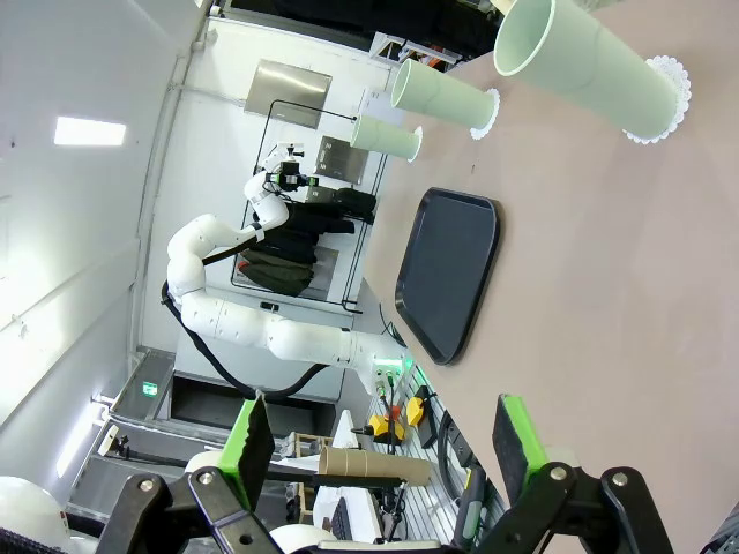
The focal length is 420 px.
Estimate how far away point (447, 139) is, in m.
0.814
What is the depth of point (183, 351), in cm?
445.0
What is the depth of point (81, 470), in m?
2.822
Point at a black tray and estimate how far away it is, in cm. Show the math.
Position in the image: (453, 242)
Opposite edges: (423, 345), (467, 194)
Size in the image = √((467 − 423)² + (345 − 194)²) = 157 px
Physical size ≈ 26.6 cm
Distance = focal length × physical size ÷ size in the image = 420 × 26.6 ÷ 157 = 71.2 cm
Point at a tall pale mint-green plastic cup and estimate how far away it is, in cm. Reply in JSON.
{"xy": [552, 45], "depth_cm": 24.0}
